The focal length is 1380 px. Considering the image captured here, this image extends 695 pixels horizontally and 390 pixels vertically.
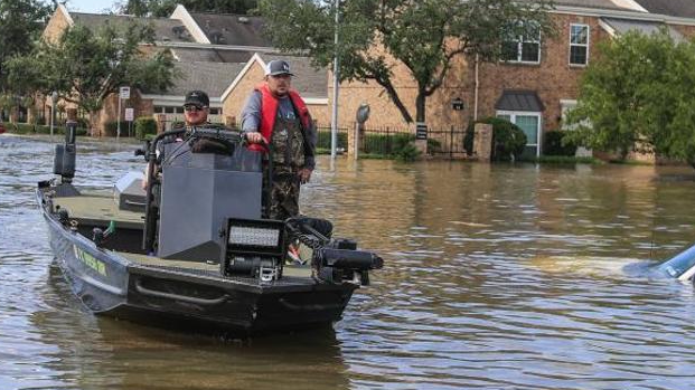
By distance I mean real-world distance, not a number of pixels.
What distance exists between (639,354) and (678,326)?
132cm

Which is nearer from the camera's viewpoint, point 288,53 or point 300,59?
point 288,53

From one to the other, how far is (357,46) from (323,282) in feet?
144

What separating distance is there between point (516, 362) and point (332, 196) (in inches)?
729

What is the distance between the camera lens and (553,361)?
10.1 metres

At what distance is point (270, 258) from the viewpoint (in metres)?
9.55

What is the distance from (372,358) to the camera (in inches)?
398

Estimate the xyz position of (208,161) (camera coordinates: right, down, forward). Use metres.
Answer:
(-1.10, -0.27, 10.88)

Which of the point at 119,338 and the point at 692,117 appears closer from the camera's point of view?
the point at 119,338

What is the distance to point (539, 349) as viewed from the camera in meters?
10.7

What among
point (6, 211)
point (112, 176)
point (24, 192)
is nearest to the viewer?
point (6, 211)

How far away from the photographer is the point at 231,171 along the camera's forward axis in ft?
35.5

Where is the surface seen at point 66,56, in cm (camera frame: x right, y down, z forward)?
(-1606, -794, 7828)

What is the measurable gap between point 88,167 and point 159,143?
88.8 ft

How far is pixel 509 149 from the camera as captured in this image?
179ft

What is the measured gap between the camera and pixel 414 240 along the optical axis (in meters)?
19.1

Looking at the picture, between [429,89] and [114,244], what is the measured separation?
4336 cm

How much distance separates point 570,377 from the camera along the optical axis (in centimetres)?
955

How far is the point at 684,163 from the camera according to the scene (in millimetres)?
55818

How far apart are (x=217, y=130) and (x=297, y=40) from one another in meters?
45.2

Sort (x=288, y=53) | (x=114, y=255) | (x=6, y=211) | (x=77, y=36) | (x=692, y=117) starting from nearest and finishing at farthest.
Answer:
(x=114, y=255), (x=6, y=211), (x=692, y=117), (x=288, y=53), (x=77, y=36)

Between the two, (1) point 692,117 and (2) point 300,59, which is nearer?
(1) point 692,117

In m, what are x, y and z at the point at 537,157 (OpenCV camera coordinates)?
(7.69, -1.54, 55.78)
